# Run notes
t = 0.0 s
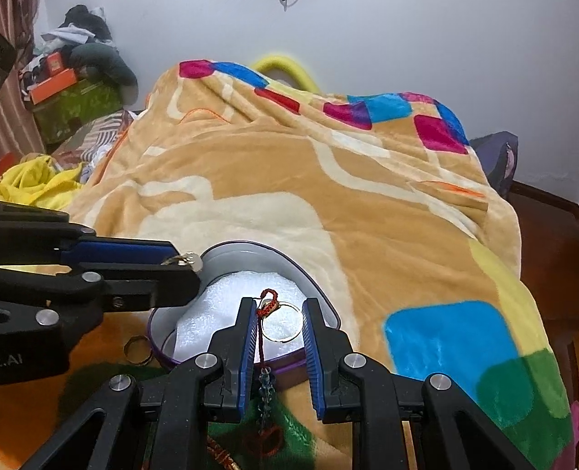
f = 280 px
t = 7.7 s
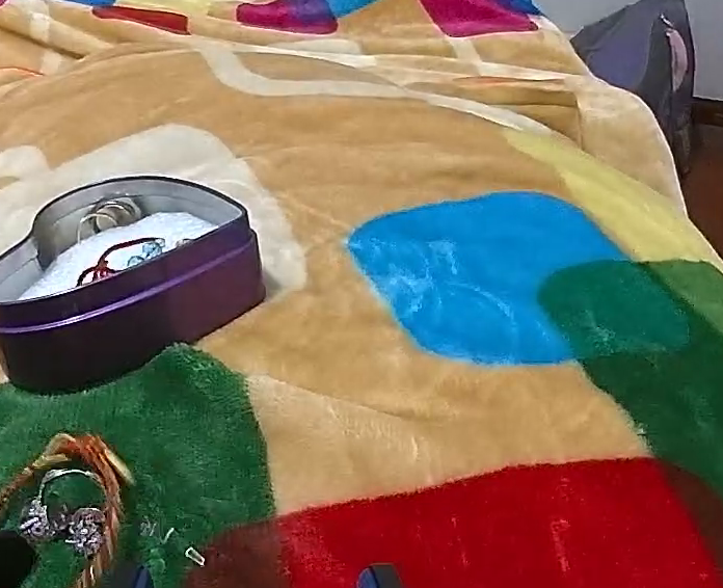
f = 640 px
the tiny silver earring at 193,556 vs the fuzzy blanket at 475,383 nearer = the tiny silver earring
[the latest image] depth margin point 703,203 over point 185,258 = 110 cm
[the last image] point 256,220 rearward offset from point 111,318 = 8 cm
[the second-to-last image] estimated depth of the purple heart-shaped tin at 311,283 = 16 cm
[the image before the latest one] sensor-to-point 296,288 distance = 18 cm
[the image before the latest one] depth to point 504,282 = 19 cm
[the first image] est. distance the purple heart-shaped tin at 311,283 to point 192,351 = 8 cm
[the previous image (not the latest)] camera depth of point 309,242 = 23 cm
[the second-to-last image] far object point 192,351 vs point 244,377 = point 192,351
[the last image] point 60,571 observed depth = 14 cm
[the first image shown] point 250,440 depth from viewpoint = 11 cm
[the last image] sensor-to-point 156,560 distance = 15 cm
